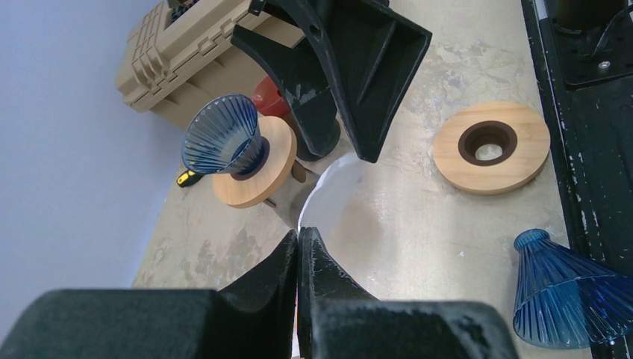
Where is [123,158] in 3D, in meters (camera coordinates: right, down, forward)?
(-0.413, -0.050, 0.663)

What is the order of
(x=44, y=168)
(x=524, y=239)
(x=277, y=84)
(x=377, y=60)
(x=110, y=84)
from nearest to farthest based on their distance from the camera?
(x=377, y=60), (x=277, y=84), (x=524, y=239), (x=44, y=168), (x=110, y=84)

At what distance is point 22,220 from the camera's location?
519 millimetres

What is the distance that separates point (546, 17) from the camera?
16.82 inches

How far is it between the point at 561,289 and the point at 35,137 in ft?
2.51

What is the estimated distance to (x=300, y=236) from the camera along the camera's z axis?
13.6cm

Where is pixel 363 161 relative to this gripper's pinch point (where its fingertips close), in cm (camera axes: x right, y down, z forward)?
(3.4, -3.7, 5.2)

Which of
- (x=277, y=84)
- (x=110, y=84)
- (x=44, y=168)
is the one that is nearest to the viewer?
(x=277, y=84)

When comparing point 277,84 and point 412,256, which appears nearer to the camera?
point 277,84

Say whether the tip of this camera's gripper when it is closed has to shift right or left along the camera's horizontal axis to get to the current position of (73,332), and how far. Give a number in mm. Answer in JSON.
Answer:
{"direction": "left", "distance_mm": 16}

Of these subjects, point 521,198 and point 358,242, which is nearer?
point 521,198

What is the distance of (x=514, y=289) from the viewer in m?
0.31

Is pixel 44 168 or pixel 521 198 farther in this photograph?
pixel 44 168

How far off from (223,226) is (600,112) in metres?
0.54

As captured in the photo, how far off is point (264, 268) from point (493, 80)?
17.51 inches

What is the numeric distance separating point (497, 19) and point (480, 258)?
361mm

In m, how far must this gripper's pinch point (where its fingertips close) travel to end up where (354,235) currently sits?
0.28

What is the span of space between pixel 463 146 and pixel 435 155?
33 millimetres

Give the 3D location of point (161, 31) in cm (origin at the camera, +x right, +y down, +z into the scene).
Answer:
(-27.4, -25.7, 54.3)

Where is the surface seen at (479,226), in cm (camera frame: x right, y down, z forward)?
(17.4, 4.8, 35.1)

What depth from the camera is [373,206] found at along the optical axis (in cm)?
43.1

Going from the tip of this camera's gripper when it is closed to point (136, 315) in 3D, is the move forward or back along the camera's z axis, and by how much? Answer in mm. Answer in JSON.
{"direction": "back", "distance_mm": 116}

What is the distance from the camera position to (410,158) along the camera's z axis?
0.44 metres

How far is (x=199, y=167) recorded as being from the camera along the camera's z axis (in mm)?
332

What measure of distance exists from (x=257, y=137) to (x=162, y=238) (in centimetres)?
43.9

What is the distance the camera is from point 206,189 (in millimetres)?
641

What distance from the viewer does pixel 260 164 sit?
358 millimetres
